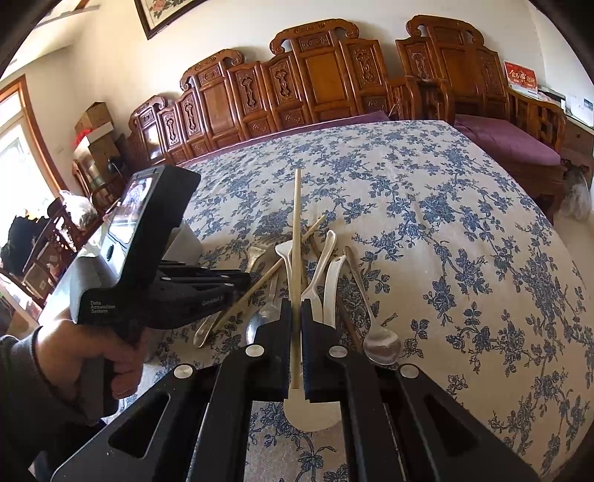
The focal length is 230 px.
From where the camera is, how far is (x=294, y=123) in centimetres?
119.2

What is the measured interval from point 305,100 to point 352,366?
136.2cm

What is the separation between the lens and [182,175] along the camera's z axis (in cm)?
12.6

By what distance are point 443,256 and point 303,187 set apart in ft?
0.83

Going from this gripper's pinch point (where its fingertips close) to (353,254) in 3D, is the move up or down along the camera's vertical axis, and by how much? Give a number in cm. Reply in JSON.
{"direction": "up", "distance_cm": 3.2}

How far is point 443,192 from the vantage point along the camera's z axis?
274 millimetres

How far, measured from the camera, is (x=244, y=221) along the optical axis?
0.35 meters

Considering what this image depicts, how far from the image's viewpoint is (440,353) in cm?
14.0

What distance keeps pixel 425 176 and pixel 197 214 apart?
43.0cm

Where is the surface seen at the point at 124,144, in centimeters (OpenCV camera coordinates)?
(-159.4, -98.8, 152.3)

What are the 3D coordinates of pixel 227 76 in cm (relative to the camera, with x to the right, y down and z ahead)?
(-43.4, -110.5, 109.1)

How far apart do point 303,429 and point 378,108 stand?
4.420ft

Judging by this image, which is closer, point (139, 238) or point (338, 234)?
point (139, 238)

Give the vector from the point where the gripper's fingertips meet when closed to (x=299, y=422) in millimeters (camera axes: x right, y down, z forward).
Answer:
(2, 92, 6)

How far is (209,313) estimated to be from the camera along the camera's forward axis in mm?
146

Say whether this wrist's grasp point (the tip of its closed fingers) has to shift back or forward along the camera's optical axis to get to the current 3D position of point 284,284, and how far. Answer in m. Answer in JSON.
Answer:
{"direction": "forward", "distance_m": 0.111}

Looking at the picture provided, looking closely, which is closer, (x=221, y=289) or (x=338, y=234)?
(x=221, y=289)

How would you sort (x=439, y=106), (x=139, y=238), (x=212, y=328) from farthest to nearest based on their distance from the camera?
(x=439, y=106) > (x=212, y=328) > (x=139, y=238)

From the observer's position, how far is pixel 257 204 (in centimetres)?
38.1

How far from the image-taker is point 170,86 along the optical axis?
1191mm

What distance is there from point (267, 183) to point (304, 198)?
115mm

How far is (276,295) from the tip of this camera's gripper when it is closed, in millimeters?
105

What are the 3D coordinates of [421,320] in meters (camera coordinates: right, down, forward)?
(0.107, 0.060, 0.166)

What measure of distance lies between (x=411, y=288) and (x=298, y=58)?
1367 millimetres

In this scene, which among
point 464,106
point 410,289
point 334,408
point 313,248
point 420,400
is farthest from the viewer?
point 464,106

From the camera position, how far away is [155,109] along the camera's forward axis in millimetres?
1291

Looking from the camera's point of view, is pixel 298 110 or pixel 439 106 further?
pixel 298 110
